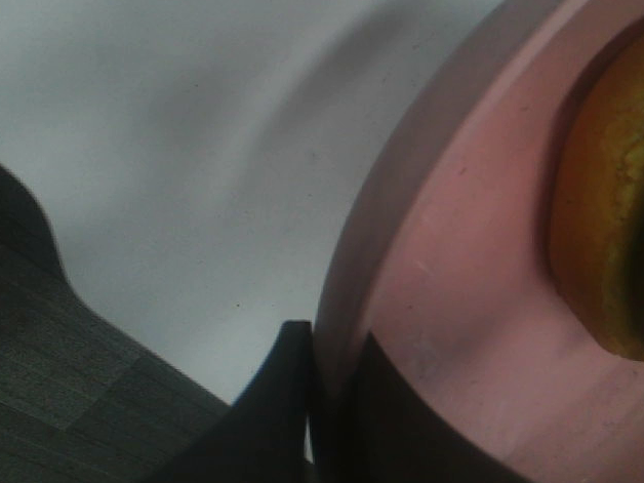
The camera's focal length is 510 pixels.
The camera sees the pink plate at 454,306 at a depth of 0.12 meters.
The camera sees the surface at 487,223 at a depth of 0.12 meters.
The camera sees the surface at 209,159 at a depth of 0.21 meters.
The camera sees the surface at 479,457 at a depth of 0.07 meters.
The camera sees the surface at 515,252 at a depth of 0.12 meters.
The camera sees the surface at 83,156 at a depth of 0.19 meters.
